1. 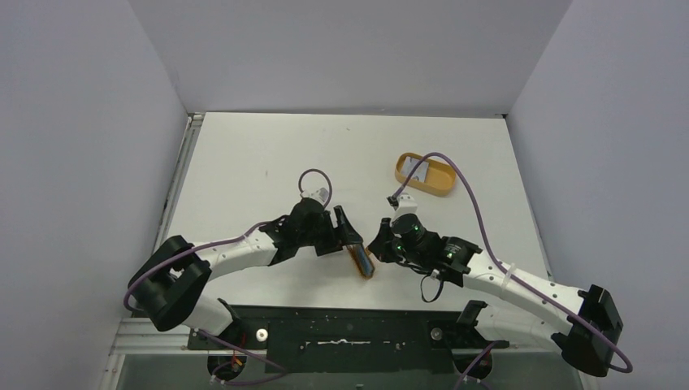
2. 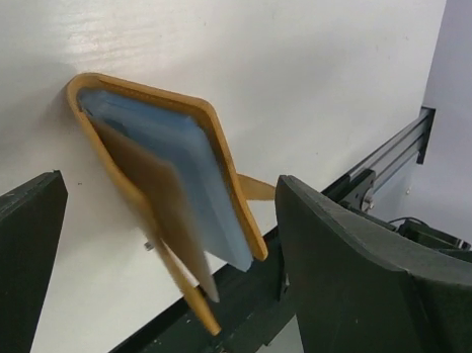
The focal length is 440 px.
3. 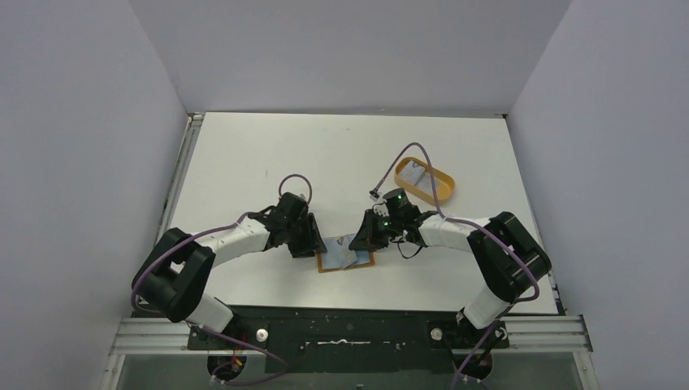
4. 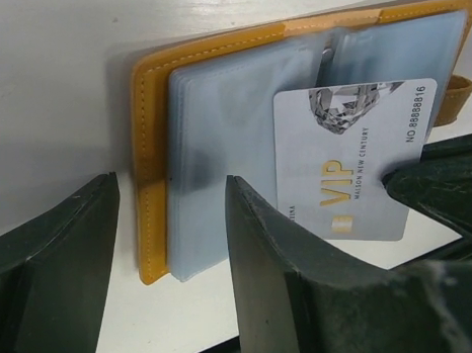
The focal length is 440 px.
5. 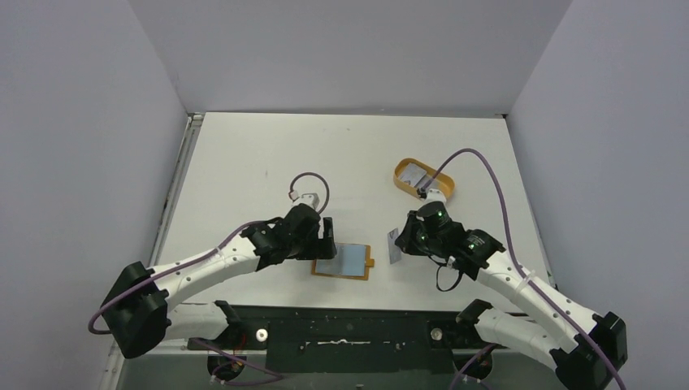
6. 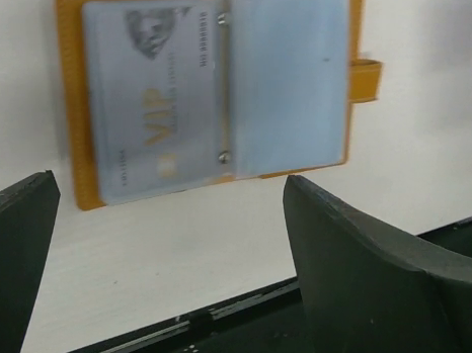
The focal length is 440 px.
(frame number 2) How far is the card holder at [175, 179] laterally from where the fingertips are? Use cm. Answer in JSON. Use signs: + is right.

{"right_cm": 0.1}

